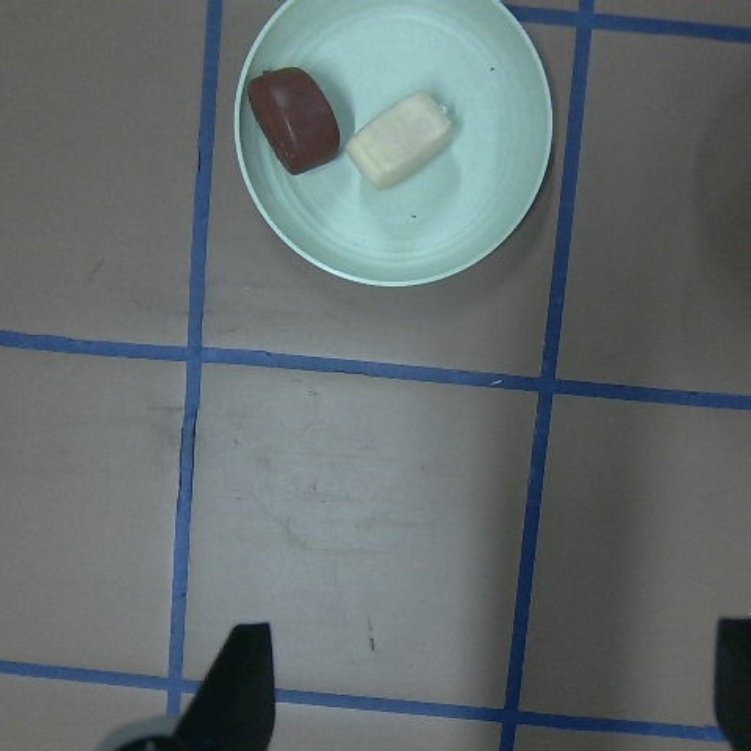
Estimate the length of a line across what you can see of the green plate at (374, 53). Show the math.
Actual size ≈ 19.8 cm
Edges: (237, 143), (549, 143)
Apparent size = 549 - 237 = 312 px
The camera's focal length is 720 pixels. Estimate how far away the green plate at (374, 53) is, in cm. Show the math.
Depth = focal length × actual size / apparent size = 720 × 19.8 / 312 = 45.7 cm
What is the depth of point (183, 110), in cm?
47.9
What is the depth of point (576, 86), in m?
0.473
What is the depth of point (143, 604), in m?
0.510
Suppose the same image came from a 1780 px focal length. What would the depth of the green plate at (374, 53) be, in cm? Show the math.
Depth = focal length × actual size / apparent size = 1780 × 19.8 / 312 = 113.0 cm
